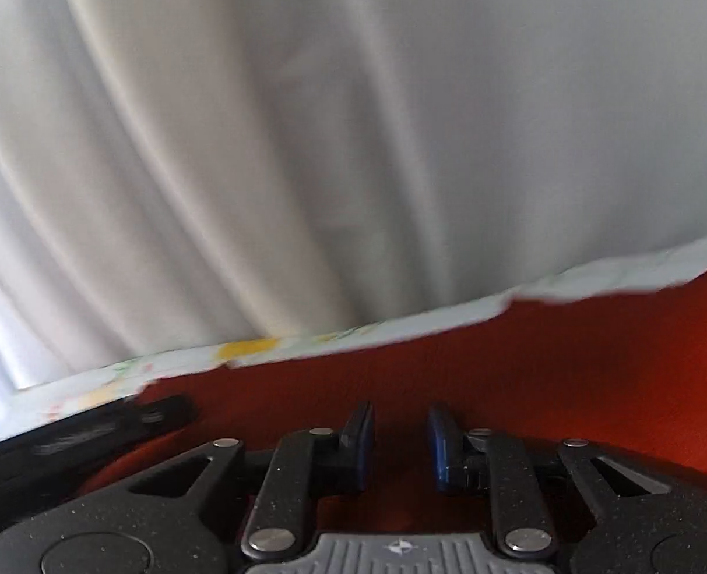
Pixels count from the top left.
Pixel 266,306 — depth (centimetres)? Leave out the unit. 36.6
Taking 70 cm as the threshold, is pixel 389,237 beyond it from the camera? nope
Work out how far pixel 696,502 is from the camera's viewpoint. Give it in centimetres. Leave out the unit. 4.9
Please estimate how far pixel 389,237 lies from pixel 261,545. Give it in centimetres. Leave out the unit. 30.5
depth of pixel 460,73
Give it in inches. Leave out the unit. 10.0
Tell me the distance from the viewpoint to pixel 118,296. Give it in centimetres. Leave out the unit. 40.7
